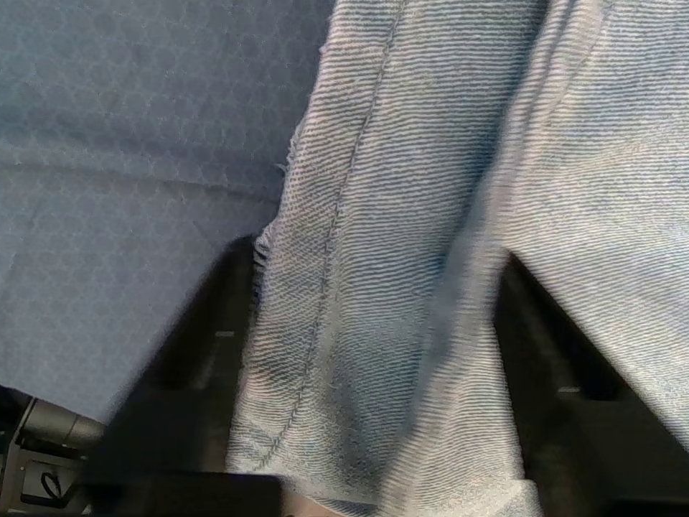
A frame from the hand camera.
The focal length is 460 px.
What's the camera depth reading for the point at (x=292, y=27)?
A) 20.4 cm B) 13.0 cm
B
What is the distance between the point at (x=645, y=151) and the point at (x=664, y=208), measured point to point?
A) 4.4 cm B) 2.1 cm
B
Camera distance of the point at (x=295, y=30)?
A) 21.1 cm B) 13.1 cm
B
